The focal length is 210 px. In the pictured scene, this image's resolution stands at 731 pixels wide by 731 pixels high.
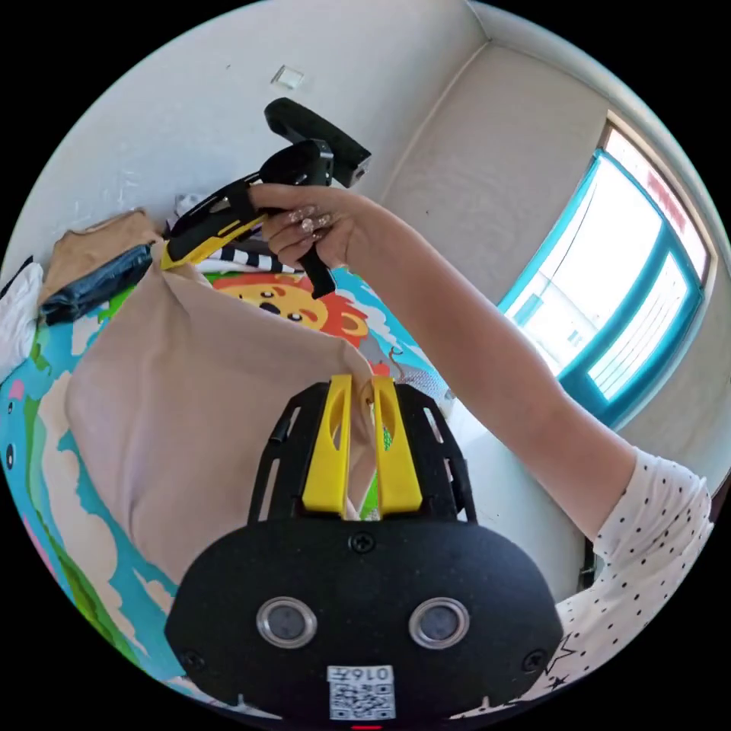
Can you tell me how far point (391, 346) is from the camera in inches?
20.91

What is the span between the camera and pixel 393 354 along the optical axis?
0.508 meters

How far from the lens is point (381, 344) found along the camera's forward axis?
0.518 metres

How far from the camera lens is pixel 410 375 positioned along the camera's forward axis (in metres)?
0.480
